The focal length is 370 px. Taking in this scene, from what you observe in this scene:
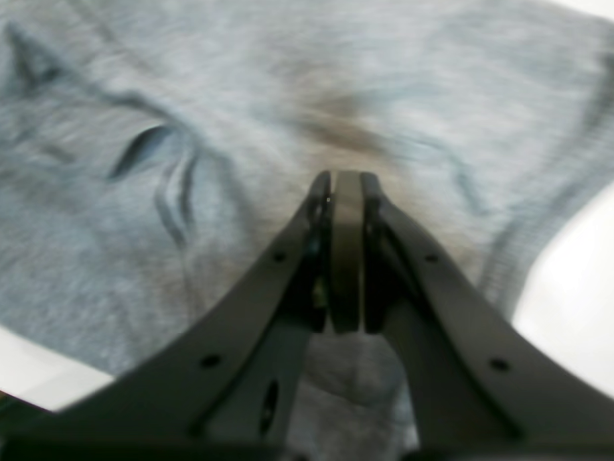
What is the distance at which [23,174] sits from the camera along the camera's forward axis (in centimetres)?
18.4

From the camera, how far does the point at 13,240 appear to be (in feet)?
0.626

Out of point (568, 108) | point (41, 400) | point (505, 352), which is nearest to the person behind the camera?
point (505, 352)

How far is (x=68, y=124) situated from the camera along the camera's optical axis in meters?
0.183

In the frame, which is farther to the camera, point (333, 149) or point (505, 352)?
point (333, 149)

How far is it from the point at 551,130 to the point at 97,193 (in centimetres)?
21.1

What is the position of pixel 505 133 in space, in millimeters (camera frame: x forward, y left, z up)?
(157, -91, 44)

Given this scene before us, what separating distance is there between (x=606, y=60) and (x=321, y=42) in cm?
13.3

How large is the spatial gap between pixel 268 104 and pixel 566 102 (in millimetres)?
137

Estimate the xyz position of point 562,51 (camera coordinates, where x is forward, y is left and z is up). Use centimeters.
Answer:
(15.4, -11.7, 8.2)

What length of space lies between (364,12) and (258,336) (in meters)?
0.155

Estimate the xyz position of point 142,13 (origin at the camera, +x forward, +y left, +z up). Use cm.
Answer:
(17.6, 7.4, 9.8)

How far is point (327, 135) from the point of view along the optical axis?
0.169 metres

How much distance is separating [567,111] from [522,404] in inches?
6.35

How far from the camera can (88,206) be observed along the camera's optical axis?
184mm

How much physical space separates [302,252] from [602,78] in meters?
0.170

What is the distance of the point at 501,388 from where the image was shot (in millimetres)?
49

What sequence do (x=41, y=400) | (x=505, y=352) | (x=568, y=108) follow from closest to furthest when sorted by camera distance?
(x=505, y=352), (x=568, y=108), (x=41, y=400)

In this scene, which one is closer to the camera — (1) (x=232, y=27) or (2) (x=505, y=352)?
(2) (x=505, y=352)

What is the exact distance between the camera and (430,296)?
69 mm

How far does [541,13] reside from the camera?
6.06 inches

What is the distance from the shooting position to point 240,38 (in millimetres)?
173
